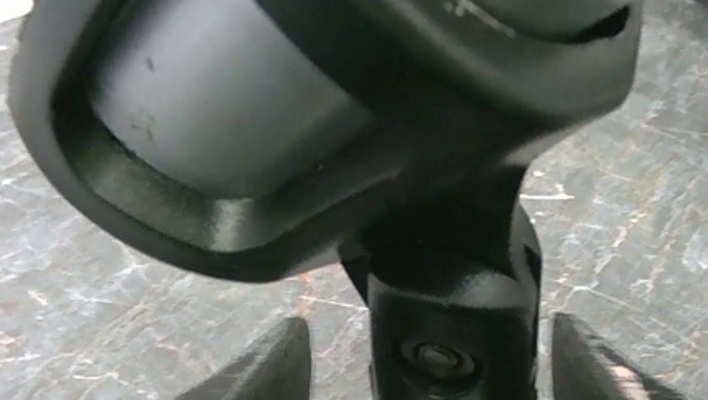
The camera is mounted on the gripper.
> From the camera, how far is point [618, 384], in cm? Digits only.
9.8
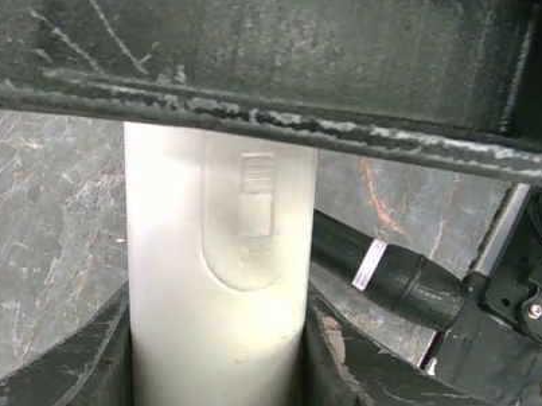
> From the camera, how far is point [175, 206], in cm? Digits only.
9.9
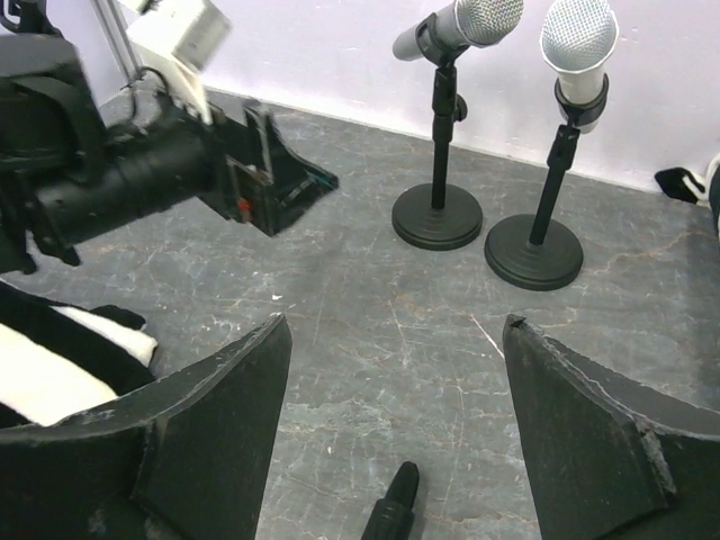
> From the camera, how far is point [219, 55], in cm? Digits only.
84.1
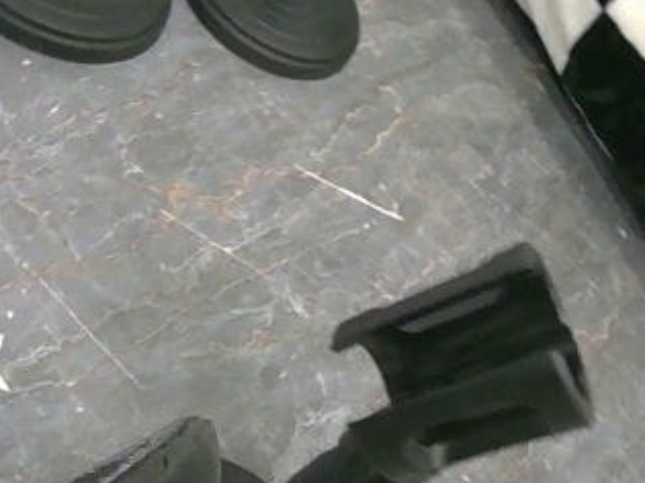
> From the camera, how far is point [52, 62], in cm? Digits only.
46.0
